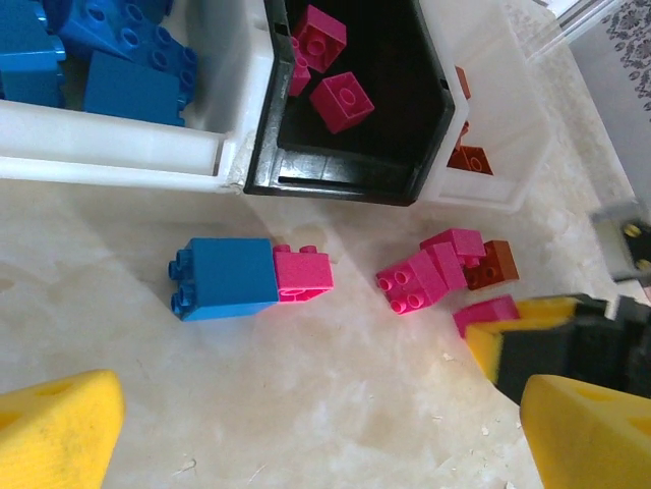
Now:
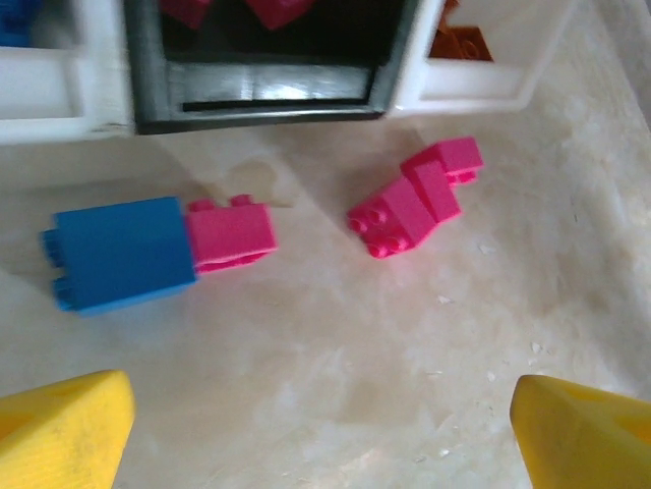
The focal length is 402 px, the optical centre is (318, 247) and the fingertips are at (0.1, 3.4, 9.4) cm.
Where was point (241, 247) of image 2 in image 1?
[310, 282]
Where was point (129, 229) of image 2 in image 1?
[238, 257]
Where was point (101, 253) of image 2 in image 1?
[218, 270]
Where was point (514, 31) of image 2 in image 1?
[509, 154]
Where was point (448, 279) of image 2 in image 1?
[452, 340]
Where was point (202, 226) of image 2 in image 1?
[285, 263]
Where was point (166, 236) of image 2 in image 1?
[261, 266]
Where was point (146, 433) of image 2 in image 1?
[215, 422]
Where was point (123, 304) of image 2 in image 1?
[220, 312]
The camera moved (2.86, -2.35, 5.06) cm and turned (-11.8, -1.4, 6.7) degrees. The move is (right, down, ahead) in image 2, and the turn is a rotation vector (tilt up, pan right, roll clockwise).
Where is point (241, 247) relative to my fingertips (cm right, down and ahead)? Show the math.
Match in image 1: (310, 282)
Lens distortion: small
Without the rotation = (310, 282) rotated by (11.8, 1.4, -6.7) degrees = (319, 199)
Disparity in x = 319 - 241 = 78 px
Pixels from centre = 319 - 318 = 1 px
Depth = (focal length × move right - pixels from centre × move ahead) / disparity = (402 × 2.86 - 1 × 5.06) / 78 = (1149.72 - 5.06) / 78 = 1144.66 / 78 = 14.7 cm
Right of the camera = (x - centre x) × depth / focal length = (241 - 318) × 14.7 / 402 = -2.8 cm
Down from the camera = (y - centre y) × depth / focal length = (247 - 247) × 14.7 / 402 = 0.0 cm
From the fingertips = (right, down, depth) - fingertips = (-2.8, 0.0, 14.7) - (0.1, 3.4, 9.4) = (-2.9, -3.4, 5.3) cm
Between the fingers? no
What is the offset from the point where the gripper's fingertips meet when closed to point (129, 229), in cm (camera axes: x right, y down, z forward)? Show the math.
Match in image 1: (238, 257)
Lens distortion: small
Without the rotation = (238, 257) rotated by (11.8, 1.4, -6.7) degrees = (244, 183)
Disparity in x = 244 - 129 = 115 px
Pixels from centre = 244 - 318 = -74 px
Depth = (focal length × move right - pixels from centre × move ahead) / disparity = (402 × 2.86 - (-74) × 5.06) / 115 = (1149.72 - (-374.44)) / 115 = 1524.16 / 115 = 13.3 cm
Right of the camera = (x - centre x) × depth / focal length = (129 - 318) × 13.3 / 402 = -6.3 cm
Down from the camera = (y - centre y) × depth / focal length = (229 - 247) × 13.3 / 402 = -0.6 cm
From the fingertips = (right, down, depth) - fingertips = (-6.3, -0.6, 13.3) - (0.1, 3.4, 9.4) = (-6.4, -4.0, 3.9) cm
Between the fingers? no
